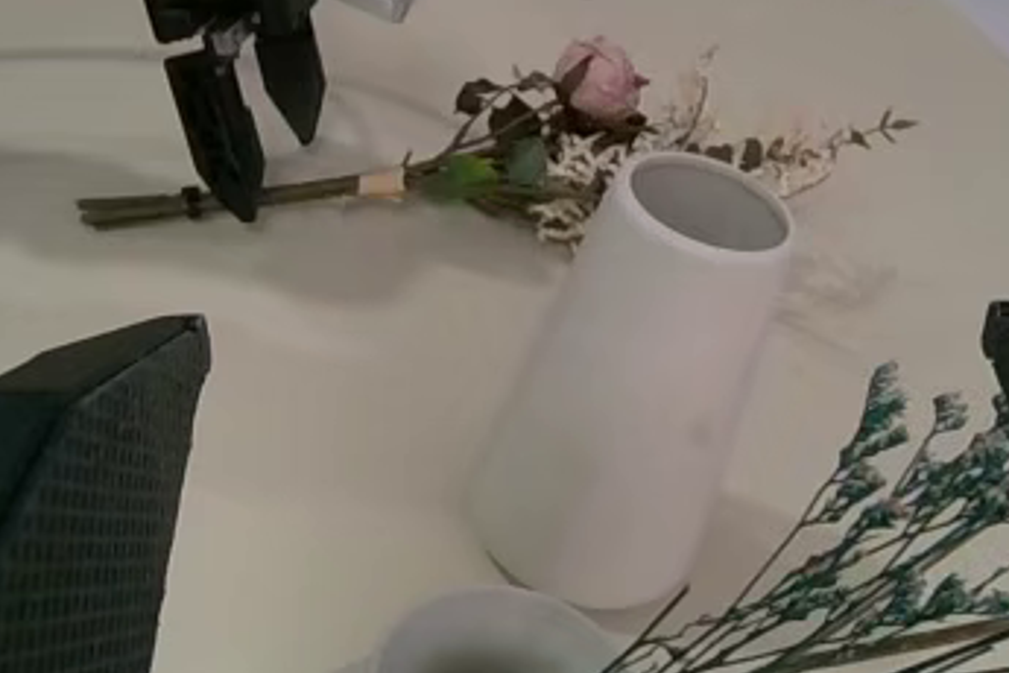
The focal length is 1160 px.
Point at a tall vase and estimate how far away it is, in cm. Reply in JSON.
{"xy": [606, 457], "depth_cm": 34.2}
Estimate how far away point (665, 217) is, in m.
0.350
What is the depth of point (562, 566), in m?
0.361
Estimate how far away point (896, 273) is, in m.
0.591
